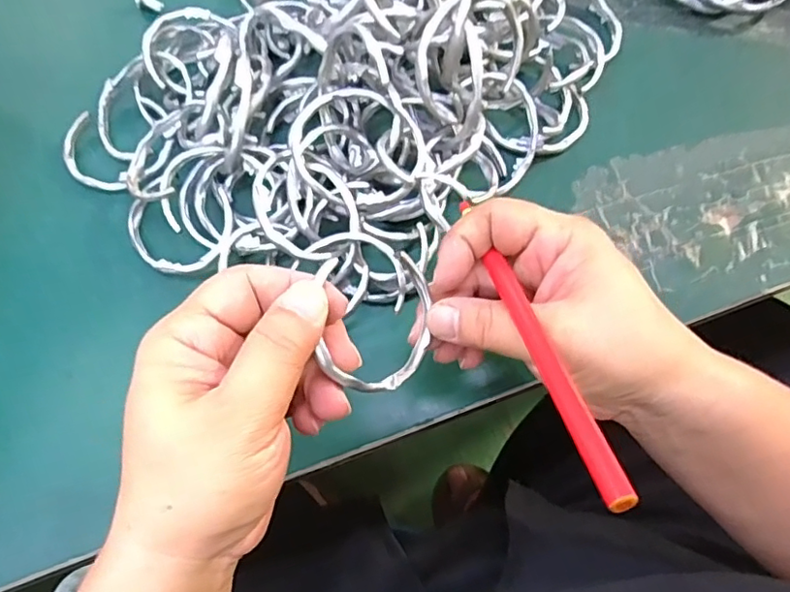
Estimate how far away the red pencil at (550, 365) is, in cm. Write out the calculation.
Opposite edges: (483, 253), (627, 510)
Real span parallel to the image plane ~ 11.3 cm
Apparent span = sqrt((627 - 483)**2 + (510 - 253)**2) = 295 px
Focal length ~ 570 px
Distance from the camera = focal length * real span / apparent span = 570 * 11.3 / 295 = 21.8 cm
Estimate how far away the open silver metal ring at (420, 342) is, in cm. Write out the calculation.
Opposite edges: (401, 254), (400, 386)
Real span parallel to the image plane ~ 5.3 cm
Apparent span = sqrt((401 - 400)**2 + (386 - 254)**2) = 132 px
Distance from the camera = focal length * real span / apparent span = 570 * 5.3 / 132 = 22.9 cm
